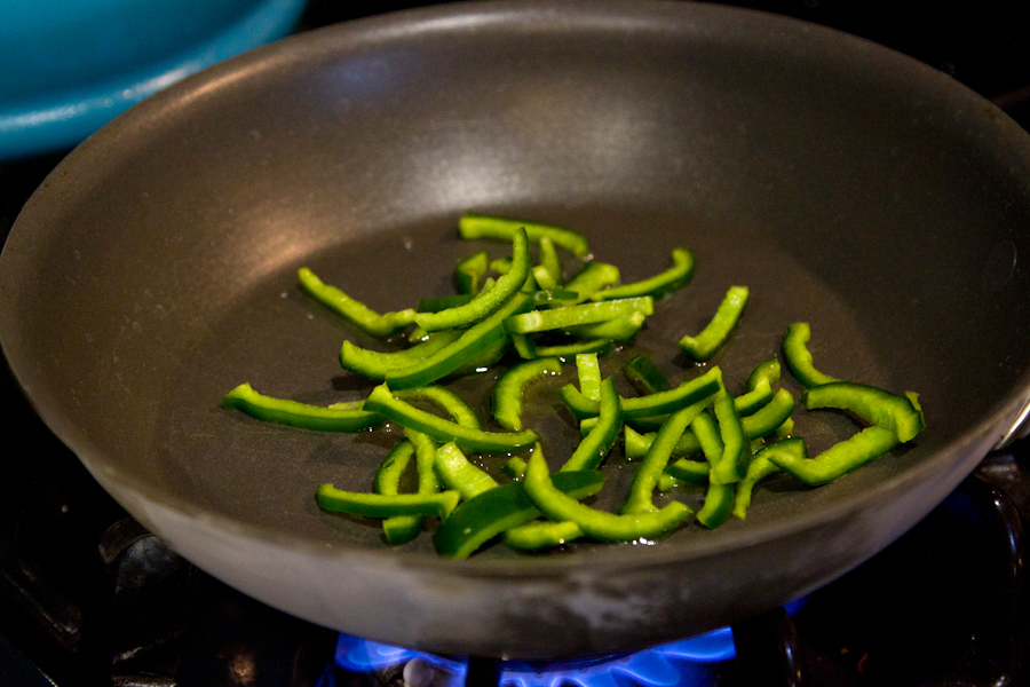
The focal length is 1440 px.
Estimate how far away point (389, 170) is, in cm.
50.8
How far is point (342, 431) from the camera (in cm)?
41.8
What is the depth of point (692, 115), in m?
0.504
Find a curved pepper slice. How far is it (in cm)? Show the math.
Location: (747, 423)
Endpoints: (626, 452), (793, 410)
Span in pixels = sqrt((793 - 626)**2 + (452 - 410)**2) = 172 px
Actual span ~ 4.8 cm
Depth = focal length * actual span / span in pixels = 1440 * 4.8 / 172 = 40.2 cm
